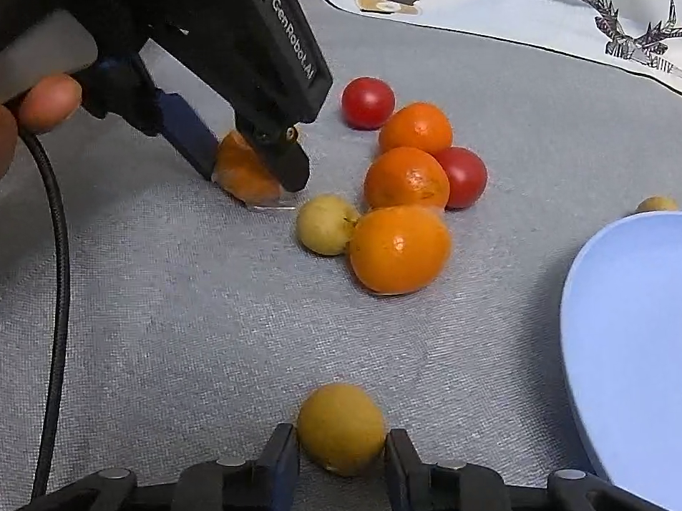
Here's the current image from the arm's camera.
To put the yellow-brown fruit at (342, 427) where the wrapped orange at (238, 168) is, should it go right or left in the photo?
left
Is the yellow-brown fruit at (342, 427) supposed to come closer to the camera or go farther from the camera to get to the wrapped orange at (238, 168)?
farther
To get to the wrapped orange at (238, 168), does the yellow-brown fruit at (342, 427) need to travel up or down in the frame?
up
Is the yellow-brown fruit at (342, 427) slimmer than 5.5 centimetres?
Yep
